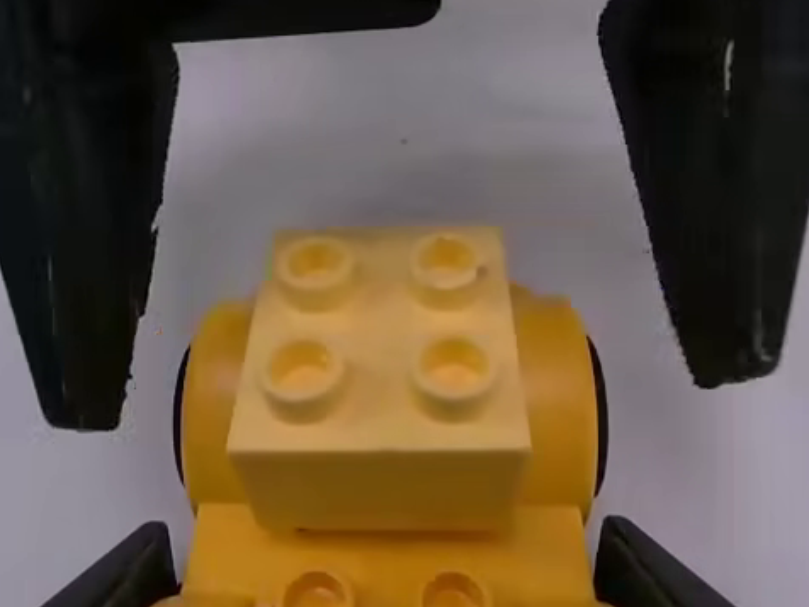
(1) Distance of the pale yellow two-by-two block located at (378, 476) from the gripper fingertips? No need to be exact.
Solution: 3 cm.
